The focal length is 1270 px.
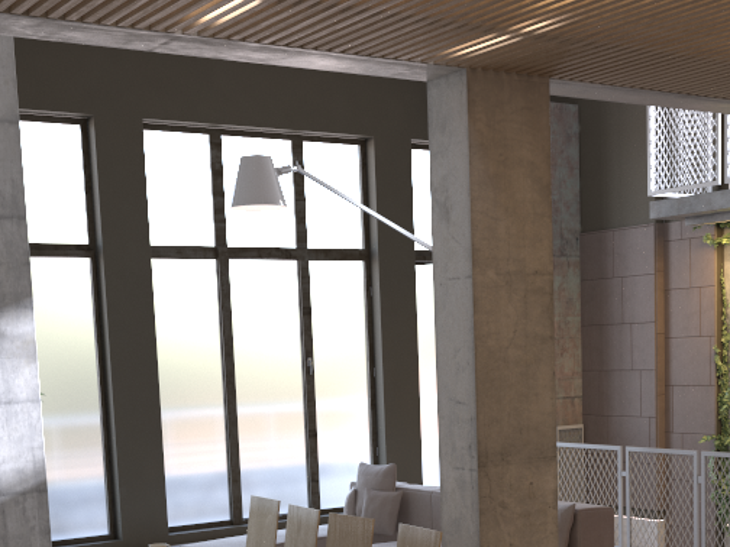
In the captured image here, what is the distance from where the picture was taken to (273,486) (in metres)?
13.9

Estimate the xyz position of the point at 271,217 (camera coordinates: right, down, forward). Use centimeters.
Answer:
(-100, -57, 1411)

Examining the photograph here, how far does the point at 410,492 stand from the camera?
10171 mm

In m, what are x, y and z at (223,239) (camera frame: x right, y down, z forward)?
(-1.48, -0.33, 13.75)

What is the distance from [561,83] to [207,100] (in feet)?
23.9

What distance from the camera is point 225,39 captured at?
18.8 ft

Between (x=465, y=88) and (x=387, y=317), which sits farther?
(x=387, y=317)

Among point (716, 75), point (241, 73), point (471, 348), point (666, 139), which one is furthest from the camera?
point (241, 73)

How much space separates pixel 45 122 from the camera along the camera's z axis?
12842 mm

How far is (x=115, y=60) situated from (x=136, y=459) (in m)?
3.89

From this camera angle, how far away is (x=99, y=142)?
12.9m

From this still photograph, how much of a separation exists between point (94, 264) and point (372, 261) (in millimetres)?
3254

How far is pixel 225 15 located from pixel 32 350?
5649mm

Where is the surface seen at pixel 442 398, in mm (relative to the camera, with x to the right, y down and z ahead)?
(399, 642, 6574)

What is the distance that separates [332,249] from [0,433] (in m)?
5.22

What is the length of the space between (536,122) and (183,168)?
7.48m

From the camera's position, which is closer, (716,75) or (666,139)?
(716,75)

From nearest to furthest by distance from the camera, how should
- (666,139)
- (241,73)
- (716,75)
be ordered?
(716,75), (666,139), (241,73)

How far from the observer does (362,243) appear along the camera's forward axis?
14.7m

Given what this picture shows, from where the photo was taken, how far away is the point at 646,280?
13590 mm

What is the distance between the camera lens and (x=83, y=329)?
1288 centimetres

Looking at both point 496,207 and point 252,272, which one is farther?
point 252,272

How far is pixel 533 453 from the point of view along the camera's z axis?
6.51 m
